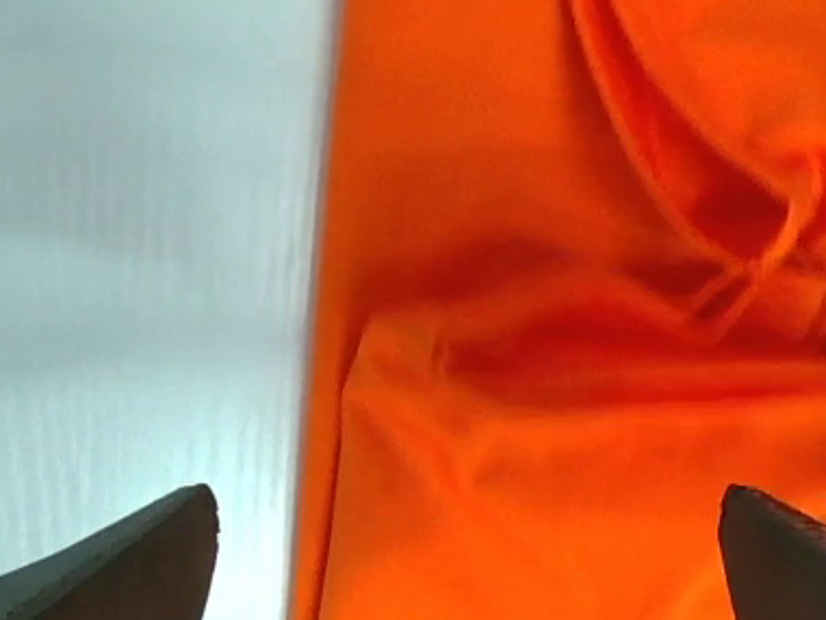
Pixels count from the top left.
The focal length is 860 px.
(1) How far in front of the tool tip does the orange t-shirt at (x=714, y=165) sit along the approach axis, ignoring sideways offset? No need to be exact.
Solution: 0.09 metres
(2) Which direction, left or right, aligns the end effector with the orange t-shirt at (x=714, y=165)?
Solution: right
